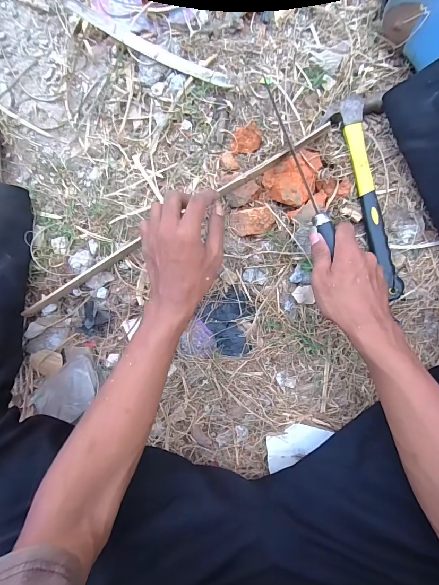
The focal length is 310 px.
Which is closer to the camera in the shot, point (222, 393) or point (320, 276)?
point (320, 276)

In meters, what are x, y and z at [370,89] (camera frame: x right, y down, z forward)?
(0.201, -0.269, 0.426)

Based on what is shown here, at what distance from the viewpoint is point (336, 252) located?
34.9 cm

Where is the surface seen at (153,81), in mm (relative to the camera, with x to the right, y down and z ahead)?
(-97, -309, 474)

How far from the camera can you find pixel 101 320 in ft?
1.521

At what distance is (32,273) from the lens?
47.8 cm

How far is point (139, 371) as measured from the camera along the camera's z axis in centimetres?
30.8

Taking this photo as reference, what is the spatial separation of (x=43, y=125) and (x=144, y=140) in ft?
0.538

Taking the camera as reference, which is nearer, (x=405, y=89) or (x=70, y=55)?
(x=405, y=89)

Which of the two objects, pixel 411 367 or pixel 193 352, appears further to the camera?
pixel 193 352

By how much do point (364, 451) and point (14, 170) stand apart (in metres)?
0.622

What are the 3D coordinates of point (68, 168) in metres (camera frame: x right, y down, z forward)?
(-0.230, -0.187, 0.487)

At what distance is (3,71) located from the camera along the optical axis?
1.672 feet

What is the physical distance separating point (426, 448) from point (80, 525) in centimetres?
29.8

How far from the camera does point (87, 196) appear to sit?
48.1 centimetres

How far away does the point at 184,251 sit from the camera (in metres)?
0.328

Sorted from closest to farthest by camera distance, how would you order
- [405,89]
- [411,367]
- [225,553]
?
[411,367], [225,553], [405,89]

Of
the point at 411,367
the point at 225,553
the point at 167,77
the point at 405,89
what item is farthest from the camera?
the point at 167,77

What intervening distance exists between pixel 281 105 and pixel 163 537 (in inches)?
21.93

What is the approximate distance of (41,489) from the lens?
256 mm

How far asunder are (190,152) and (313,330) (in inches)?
12.14

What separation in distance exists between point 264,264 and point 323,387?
7.28 inches

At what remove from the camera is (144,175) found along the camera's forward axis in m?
0.469
